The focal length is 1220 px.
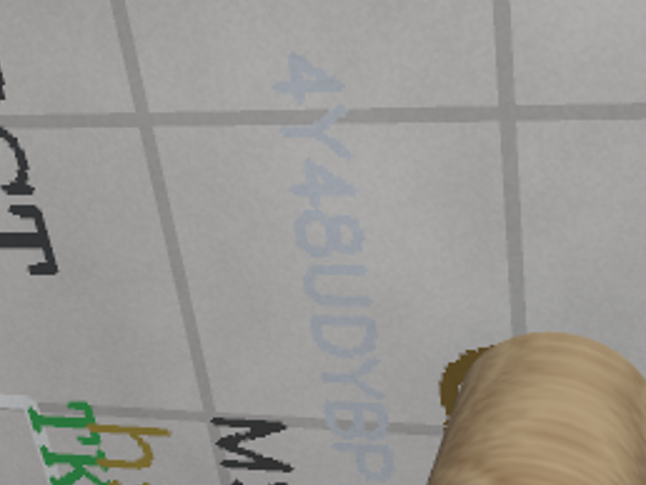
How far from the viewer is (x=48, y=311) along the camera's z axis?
7.17 inches

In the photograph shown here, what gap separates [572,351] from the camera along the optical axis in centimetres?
15.5

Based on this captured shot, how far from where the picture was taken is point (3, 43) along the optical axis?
163 millimetres

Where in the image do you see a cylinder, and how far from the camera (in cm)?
(547, 481), 13.2 cm

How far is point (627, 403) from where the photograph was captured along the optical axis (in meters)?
0.15

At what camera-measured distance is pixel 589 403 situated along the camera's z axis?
5.76 inches
